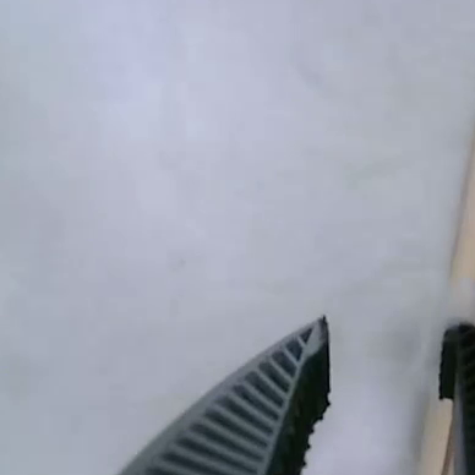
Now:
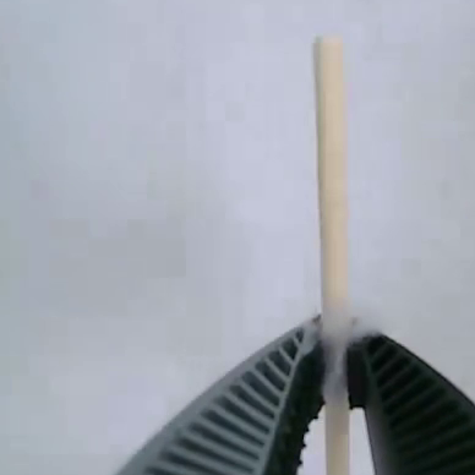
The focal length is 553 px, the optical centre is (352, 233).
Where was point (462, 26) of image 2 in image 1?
out of view
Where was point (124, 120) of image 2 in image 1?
out of view
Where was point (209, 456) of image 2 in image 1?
on the gripper
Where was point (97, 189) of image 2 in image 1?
out of view
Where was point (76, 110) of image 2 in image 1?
out of view
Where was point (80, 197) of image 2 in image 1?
out of view
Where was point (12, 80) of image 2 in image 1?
out of view
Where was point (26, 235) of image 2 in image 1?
out of view
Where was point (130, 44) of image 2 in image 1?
out of view
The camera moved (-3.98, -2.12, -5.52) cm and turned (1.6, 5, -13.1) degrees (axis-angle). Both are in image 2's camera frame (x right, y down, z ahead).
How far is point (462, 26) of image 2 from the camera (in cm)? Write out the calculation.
Match in image 1: out of view, so can't triangulate
Estimated depth ≈ 18.9 cm
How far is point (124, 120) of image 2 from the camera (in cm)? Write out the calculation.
Match in image 1: out of view, so can't triangulate
Estimated depth ≈ 19.8 cm
